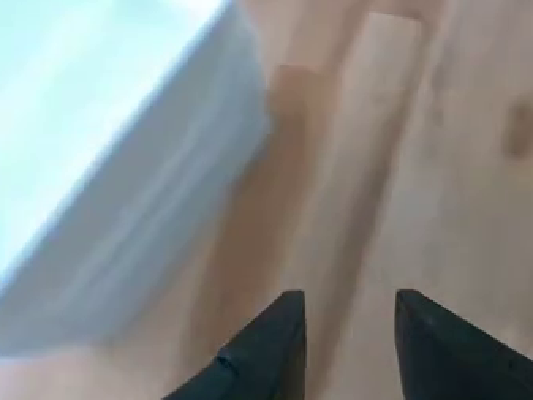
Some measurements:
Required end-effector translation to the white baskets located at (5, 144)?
Left 0.186 meters / up 0.000 meters / forward 0.194 meters.
